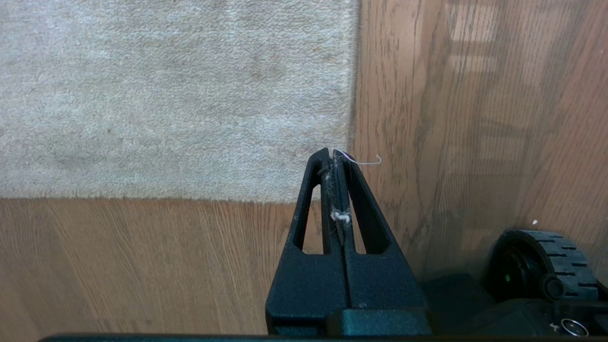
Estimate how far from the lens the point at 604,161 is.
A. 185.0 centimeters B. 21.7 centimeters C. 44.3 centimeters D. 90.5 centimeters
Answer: C. 44.3 centimeters
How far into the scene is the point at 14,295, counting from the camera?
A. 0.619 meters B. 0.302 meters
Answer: A. 0.619 meters
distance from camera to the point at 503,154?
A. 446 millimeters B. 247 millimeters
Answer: A. 446 millimeters
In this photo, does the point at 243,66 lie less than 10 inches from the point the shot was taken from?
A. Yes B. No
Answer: B. No
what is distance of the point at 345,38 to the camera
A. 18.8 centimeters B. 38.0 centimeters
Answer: B. 38.0 centimeters
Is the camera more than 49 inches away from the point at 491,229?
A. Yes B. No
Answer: B. No
